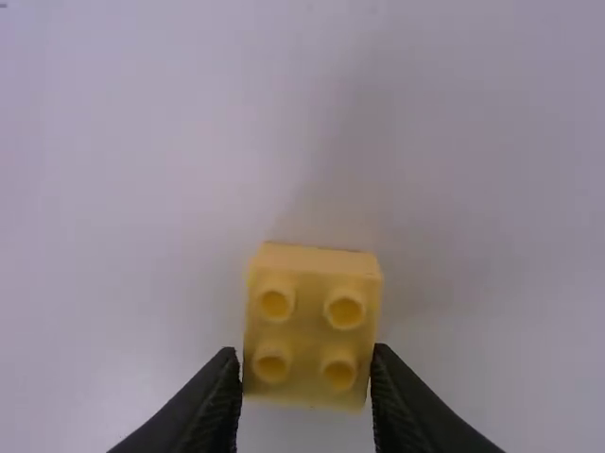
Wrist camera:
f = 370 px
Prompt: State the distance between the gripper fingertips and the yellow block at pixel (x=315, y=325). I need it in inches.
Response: 0.6 inches.

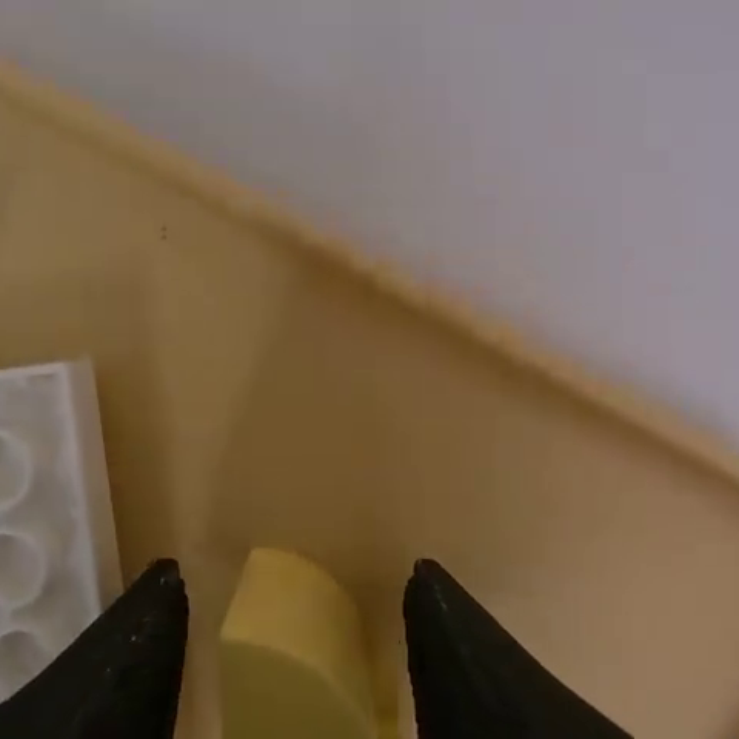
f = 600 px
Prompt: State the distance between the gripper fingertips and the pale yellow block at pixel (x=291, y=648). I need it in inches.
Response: 0.8 inches.

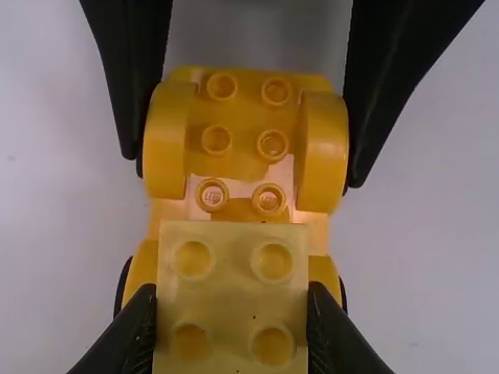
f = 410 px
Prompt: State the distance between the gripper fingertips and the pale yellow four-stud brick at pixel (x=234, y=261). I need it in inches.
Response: 0.6 inches.

